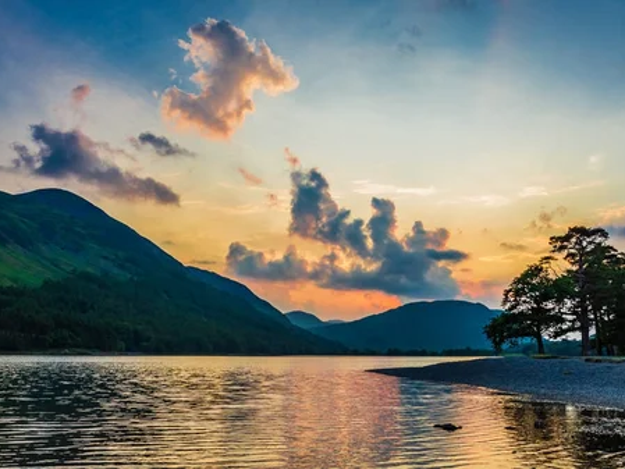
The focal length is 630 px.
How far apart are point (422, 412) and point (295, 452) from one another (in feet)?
71.5

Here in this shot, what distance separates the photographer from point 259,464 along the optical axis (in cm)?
2894

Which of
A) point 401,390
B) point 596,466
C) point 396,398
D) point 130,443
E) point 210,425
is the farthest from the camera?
point 401,390

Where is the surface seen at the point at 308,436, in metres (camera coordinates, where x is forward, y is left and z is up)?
(37.79, 0.23, -12.05)

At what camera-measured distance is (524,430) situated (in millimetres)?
39207

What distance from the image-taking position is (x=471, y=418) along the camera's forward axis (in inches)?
1818

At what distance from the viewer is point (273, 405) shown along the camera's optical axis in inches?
2301

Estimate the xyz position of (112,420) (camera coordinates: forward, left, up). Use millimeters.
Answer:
(45681, 14220, -13284)

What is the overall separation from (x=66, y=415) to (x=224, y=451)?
70.3 feet

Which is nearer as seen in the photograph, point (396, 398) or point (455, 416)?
point (455, 416)

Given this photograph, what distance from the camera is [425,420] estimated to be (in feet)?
148

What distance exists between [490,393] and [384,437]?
39.3 m

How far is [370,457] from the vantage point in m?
30.5

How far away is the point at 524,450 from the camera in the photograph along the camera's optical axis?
105 ft

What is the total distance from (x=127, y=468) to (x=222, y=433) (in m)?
11.8

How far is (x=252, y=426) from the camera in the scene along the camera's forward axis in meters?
42.6

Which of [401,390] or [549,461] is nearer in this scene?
[549,461]

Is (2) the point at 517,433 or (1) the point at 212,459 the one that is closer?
(1) the point at 212,459

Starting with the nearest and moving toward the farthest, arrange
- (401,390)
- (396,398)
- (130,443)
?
(130,443), (396,398), (401,390)

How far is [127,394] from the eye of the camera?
7151 cm

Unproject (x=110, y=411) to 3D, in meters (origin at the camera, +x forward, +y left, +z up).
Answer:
(52.53, 16.46, -14.48)

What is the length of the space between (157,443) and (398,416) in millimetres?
19742

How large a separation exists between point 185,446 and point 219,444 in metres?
1.78
